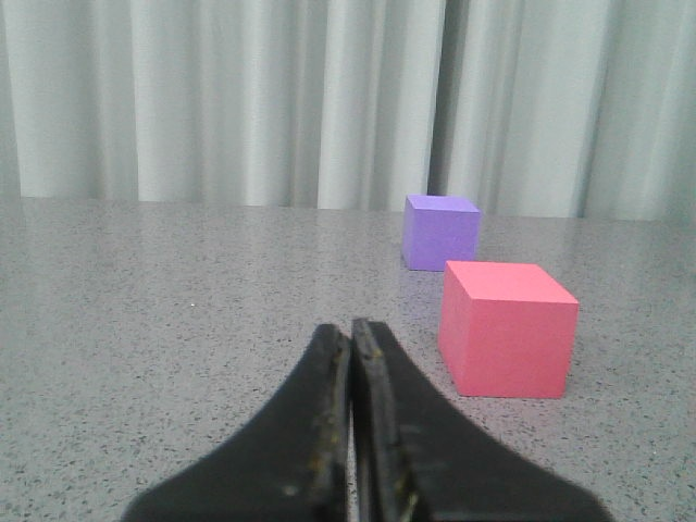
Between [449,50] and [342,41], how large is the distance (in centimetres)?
14.4

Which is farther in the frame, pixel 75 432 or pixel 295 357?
pixel 295 357

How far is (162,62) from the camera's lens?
0.666 meters

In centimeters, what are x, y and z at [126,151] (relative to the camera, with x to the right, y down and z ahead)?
(-30.1, -11.5, 72.6)

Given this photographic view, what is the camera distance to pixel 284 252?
0.533 metres

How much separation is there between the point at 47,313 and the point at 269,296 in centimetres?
15.6

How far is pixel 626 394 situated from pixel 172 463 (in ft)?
0.838

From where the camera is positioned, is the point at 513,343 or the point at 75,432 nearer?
the point at 75,432

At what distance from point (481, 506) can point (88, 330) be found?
359 millimetres

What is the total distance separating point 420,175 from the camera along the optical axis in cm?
71.3

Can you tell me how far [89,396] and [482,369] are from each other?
214 millimetres

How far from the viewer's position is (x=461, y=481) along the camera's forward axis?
61 millimetres

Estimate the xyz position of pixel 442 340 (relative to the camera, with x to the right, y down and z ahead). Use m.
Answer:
(0.061, 0.068, 0.351)

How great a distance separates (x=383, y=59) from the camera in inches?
27.33

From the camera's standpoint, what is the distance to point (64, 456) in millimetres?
243

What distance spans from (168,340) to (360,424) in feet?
0.906

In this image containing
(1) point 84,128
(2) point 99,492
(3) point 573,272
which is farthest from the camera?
(1) point 84,128

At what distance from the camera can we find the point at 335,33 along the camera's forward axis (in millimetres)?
658

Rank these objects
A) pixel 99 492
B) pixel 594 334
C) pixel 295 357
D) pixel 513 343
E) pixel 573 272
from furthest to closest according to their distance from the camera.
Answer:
pixel 573 272 → pixel 594 334 → pixel 295 357 → pixel 513 343 → pixel 99 492

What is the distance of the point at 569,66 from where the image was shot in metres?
0.693

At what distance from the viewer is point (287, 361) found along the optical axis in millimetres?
330

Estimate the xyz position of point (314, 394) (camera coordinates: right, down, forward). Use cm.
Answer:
(-0.6, 2.5, 8.7)

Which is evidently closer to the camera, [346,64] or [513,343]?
[513,343]
